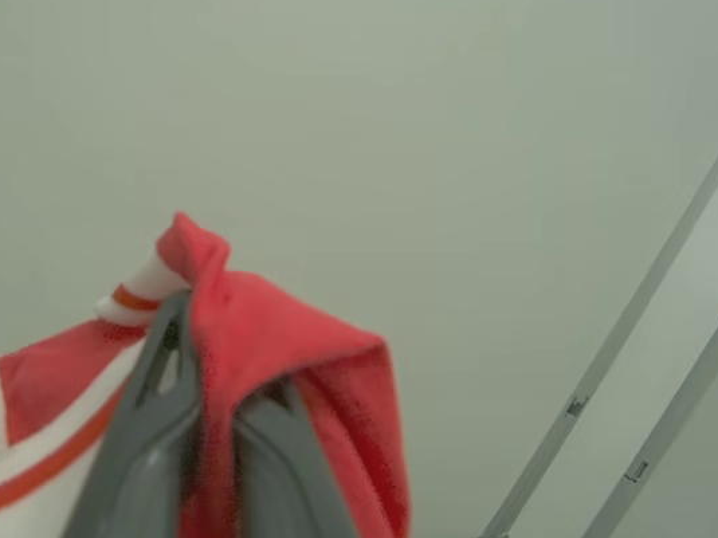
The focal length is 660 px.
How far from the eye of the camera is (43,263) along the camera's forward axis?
52.7 centimetres

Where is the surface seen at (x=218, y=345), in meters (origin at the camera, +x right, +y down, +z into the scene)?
(-0.018, 0.010, 0.081)

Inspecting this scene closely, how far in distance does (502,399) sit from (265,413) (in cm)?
103.0

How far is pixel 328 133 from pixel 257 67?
0.108 meters

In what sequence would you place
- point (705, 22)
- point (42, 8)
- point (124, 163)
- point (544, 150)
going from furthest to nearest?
point (705, 22)
point (544, 150)
point (124, 163)
point (42, 8)

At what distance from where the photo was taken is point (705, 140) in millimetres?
1096

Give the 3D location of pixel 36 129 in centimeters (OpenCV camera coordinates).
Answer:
(-25.2, -11.1, 48.0)

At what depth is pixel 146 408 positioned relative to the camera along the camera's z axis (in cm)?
7.4

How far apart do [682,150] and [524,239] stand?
12.59 inches

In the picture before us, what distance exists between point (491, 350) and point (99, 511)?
95.8cm

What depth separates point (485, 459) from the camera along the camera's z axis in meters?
1.111

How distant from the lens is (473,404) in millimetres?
1022

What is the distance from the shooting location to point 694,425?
38.55 inches

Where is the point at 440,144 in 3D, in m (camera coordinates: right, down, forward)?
(0.086, -0.137, 0.760)

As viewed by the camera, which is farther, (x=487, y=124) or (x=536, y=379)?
(x=536, y=379)

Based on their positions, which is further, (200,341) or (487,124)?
(487,124)

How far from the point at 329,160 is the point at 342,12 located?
140 mm

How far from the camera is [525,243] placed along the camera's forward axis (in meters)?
0.930

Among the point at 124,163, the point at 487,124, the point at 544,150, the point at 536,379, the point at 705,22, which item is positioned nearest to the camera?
the point at 124,163

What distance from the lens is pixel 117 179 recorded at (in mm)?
539

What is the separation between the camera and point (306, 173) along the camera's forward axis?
66.3 centimetres

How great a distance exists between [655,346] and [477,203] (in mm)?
407

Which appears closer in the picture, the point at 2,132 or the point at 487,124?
the point at 2,132
